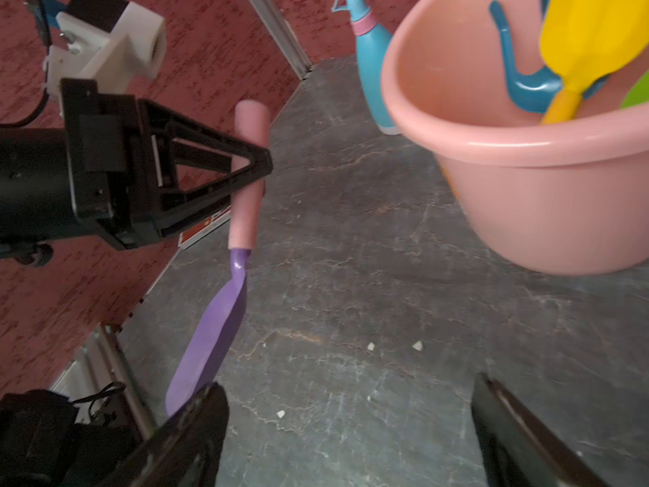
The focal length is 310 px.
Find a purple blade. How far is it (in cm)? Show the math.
Pixel: (224, 314)
Opposite edges: (197, 326), (231, 342)
Size in pixels = √((231 - 197)² + (342 - 326)²) = 38 px
Physical size ≈ 2.3 cm
Depth = focal length × physical size / size in pixels = 310 × 2.3 / 38 = 18.8 cm
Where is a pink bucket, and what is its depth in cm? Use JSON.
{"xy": [580, 195], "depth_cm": 15.8}
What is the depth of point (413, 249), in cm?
34.8
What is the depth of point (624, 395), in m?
0.207
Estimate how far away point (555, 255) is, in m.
0.220
